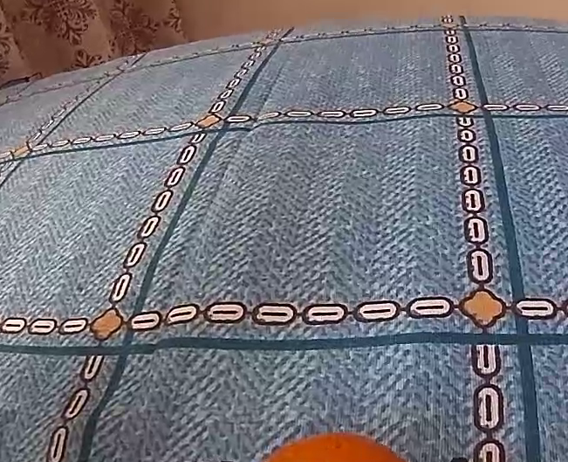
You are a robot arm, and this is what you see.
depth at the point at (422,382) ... 5.3 in
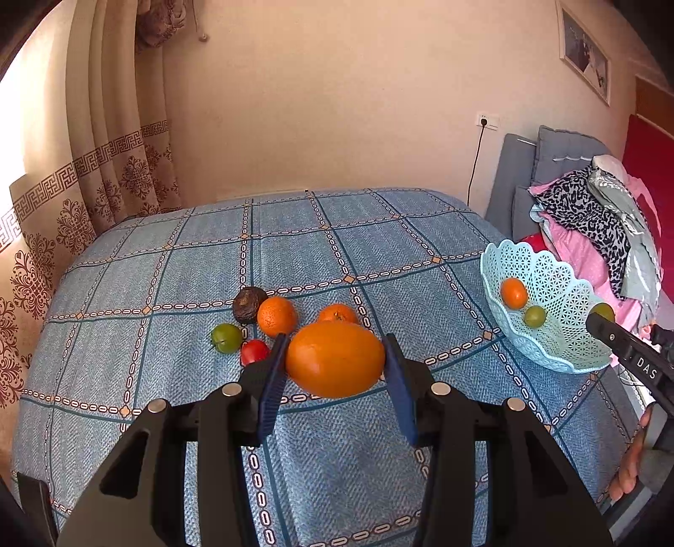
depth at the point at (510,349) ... 9.0 in
